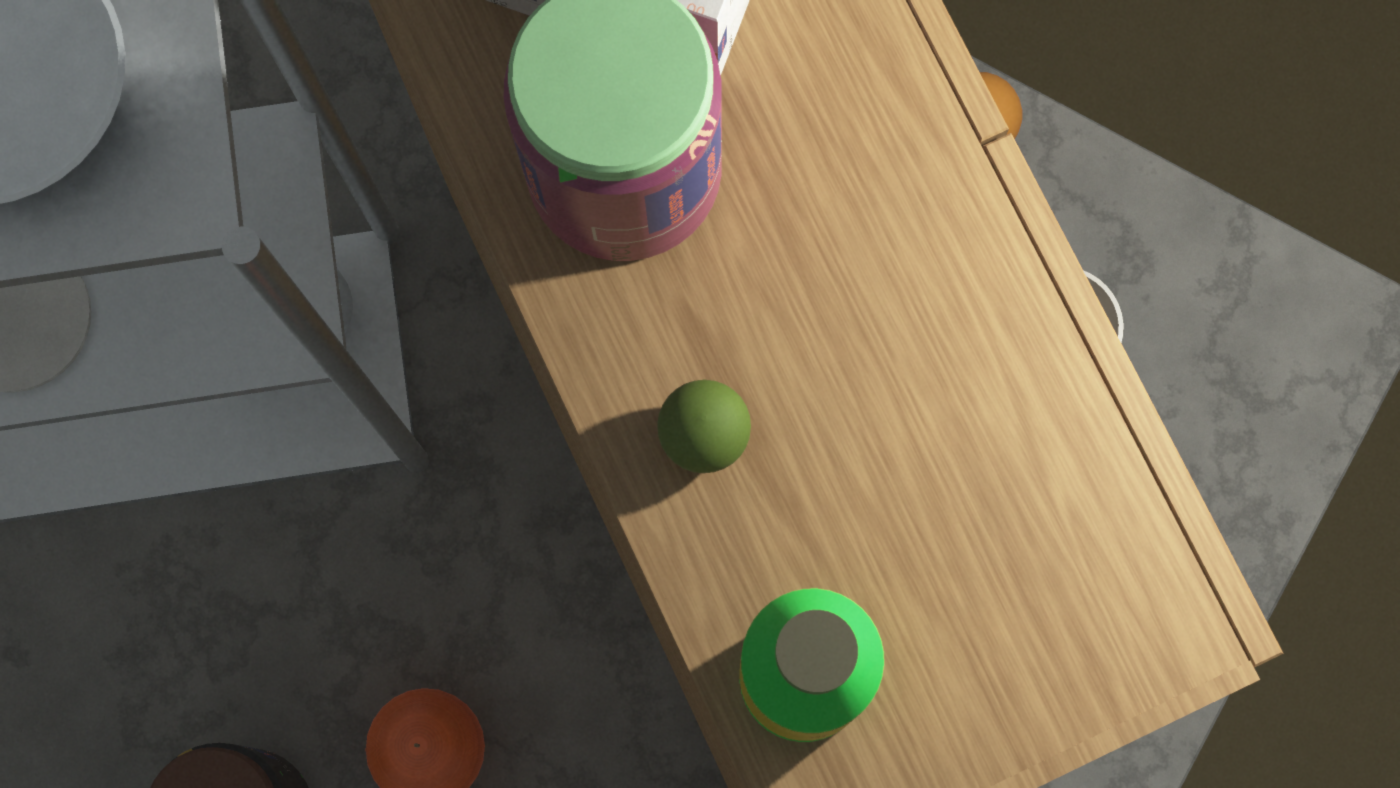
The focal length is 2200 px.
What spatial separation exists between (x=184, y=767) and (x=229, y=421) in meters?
0.262

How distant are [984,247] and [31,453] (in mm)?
802

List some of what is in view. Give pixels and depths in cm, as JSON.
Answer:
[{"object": "ball", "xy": [704, 426], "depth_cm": 91.6}, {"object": "bottle", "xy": [810, 664], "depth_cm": 79.9}]

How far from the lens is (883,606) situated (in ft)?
3.086

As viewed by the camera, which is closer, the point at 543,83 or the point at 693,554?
the point at 543,83

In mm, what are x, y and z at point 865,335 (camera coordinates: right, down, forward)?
(72, -26, 964)

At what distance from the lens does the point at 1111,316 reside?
4.740ft

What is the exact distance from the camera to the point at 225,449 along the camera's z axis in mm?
1509

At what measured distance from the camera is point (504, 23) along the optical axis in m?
0.994

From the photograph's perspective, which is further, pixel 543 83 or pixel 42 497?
pixel 42 497

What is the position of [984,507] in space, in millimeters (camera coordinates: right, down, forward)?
(123, 49, 949)

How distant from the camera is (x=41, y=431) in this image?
1.513 meters

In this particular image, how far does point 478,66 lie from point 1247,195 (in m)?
1.702

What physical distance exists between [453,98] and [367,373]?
558mm

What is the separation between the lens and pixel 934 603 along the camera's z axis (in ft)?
3.086

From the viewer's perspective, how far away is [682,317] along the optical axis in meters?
0.966

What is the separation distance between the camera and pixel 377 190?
144.8 cm

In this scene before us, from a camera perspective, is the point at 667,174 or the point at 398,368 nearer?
the point at 667,174
